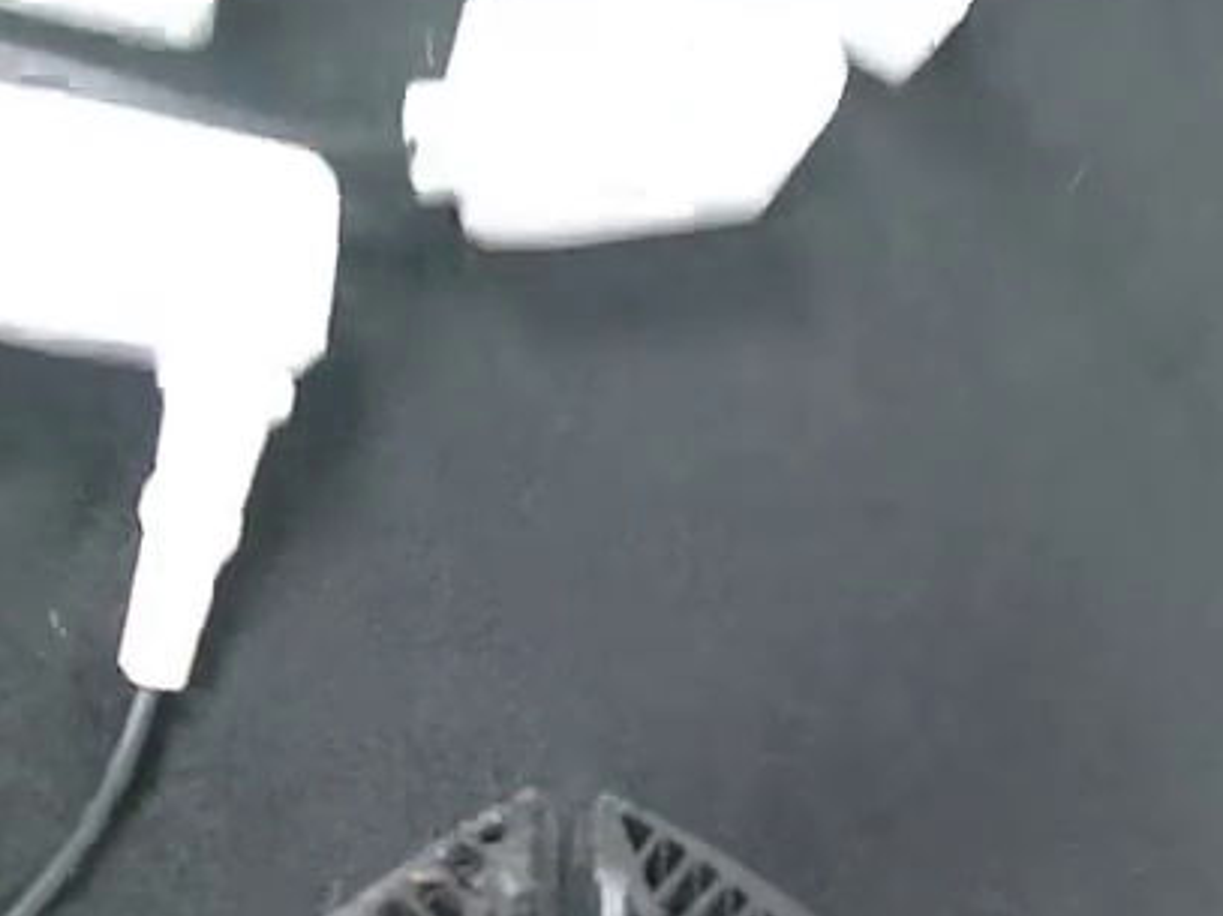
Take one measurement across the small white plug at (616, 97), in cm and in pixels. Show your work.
Actual size ≈ 5.4 cm
Opposite edges: (404, 126), (844, 67)
Size in pixels = √((844 - 404)² + (126 - 67)²) = 444 px
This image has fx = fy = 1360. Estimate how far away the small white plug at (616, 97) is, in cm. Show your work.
Depth = focal length · actual size / size in pixels = 1360 · 5.4 / 444 = 16.5 cm
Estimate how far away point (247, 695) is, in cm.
16.5
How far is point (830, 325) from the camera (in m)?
0.204
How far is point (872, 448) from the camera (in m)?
0.204
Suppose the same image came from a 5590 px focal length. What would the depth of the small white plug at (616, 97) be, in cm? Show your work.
Depth = focal length · actual size / size in pixels = 5590 · 5.4 / 444 = 68.0 cm
